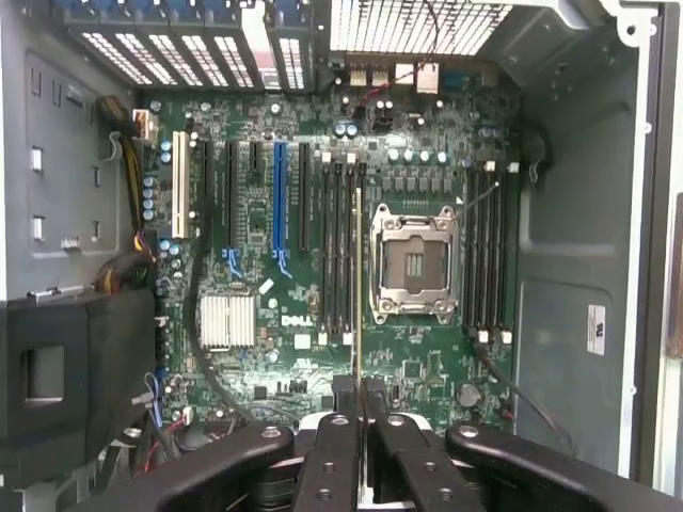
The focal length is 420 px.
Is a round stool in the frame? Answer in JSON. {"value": false}
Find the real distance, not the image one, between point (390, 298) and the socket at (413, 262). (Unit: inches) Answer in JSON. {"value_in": 1.4}
